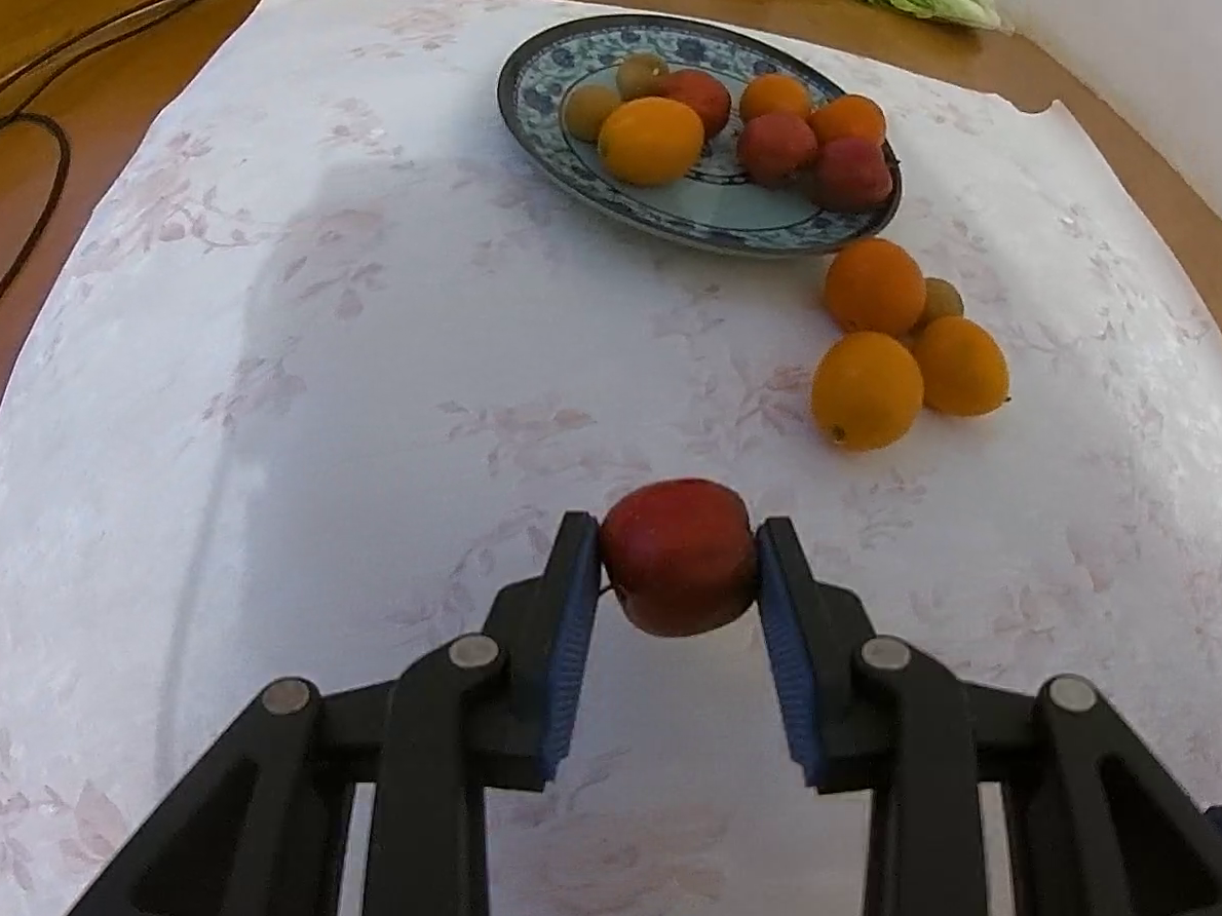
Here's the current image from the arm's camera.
If a marble started at the white floral cloth near [323, 376] and rolled straight toward the right edge of the photo, would it cross the photo's centre line?

Yes.

Suppose the image is cut down the middle and the two halves trade places. Would the part of the white floral cloth near [323, 376] then sit in the right-hand half?

Yes.

